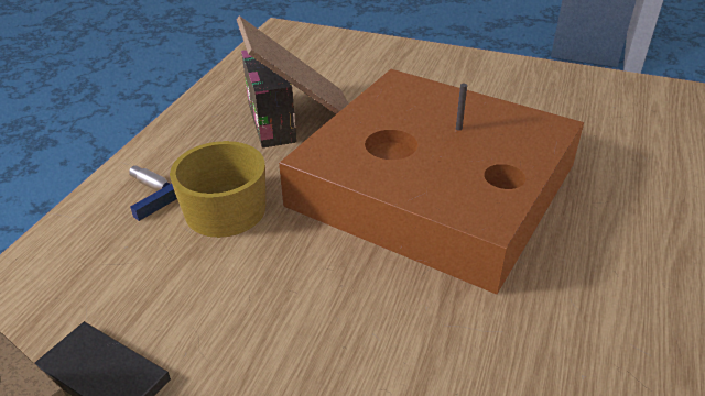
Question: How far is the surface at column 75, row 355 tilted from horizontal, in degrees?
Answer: 0 deg

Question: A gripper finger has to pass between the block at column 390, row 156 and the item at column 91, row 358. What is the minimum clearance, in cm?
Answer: 18.5 centimeters

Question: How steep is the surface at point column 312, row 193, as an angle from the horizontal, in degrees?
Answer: 90 deg

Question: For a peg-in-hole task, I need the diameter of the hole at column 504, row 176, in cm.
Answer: 3.3 centimeters

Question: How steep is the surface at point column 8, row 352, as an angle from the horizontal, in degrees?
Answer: 0 deg

